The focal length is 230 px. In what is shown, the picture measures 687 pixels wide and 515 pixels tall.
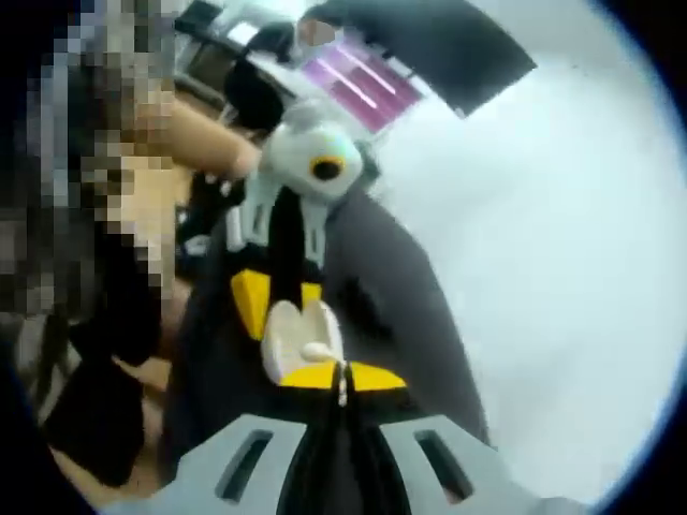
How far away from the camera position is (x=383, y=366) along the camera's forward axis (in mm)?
257

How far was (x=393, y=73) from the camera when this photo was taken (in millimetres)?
526

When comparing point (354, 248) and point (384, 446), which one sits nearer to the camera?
point (384, 446)

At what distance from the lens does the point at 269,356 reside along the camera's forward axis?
0.465 feet

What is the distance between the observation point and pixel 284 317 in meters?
0.16

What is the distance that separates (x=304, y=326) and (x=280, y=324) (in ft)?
0.07

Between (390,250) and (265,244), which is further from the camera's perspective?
(390,250)

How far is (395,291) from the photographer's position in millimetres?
421

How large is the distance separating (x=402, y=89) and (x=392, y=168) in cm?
74.4

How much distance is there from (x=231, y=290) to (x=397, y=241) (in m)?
0.54

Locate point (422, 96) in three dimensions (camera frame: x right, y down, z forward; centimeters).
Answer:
(24.1, -50.2, 53.9)

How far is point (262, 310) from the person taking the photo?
15.5 cm

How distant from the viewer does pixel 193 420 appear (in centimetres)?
8.9

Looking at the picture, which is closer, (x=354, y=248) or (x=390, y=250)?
(x=354, y=248)

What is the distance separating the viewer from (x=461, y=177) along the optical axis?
0.89 metres

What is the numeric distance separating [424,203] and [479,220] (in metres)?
0.31

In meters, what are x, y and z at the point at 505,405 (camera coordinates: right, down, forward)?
(0.459, 0.418, 0.424)

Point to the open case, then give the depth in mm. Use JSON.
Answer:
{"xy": [292, 342], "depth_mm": 152}
